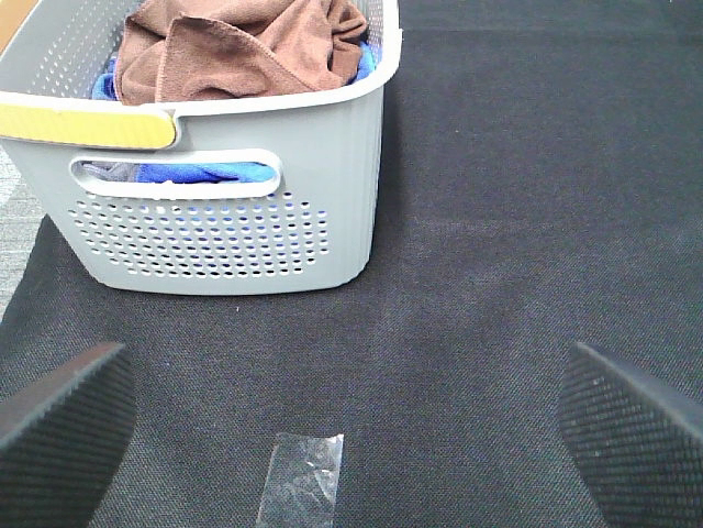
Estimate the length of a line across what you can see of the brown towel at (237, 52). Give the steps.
True size ≈ 22.3 cm
Opposite edges: (119, 52), (360, 52)
Size in the image = 360 - 119 = 241 px
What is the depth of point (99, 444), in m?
0.10
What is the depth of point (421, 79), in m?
0.61
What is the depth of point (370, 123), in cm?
31.1
